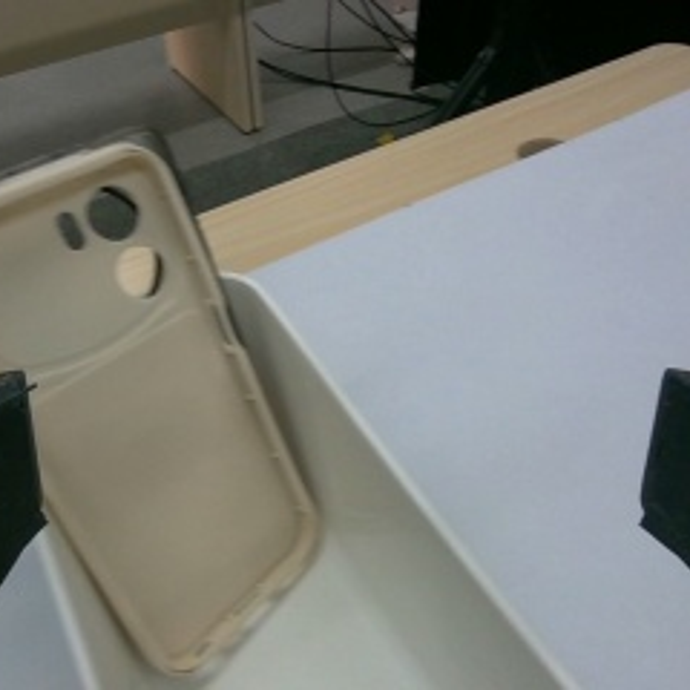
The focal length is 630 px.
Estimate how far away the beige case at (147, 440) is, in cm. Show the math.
Real size ≈ 17.6 cm
Edges: (22, 174), (239, 634)
Size in the image = √((239 - 22)² + (634 - 174)²) = 509 px
Distance from the camera = focal length × real size / size in the image = 630 × 17.6 / 509 = 21.8 cm
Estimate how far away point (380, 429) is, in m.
0.29
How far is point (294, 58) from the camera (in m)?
2.08
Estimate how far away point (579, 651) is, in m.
0.23
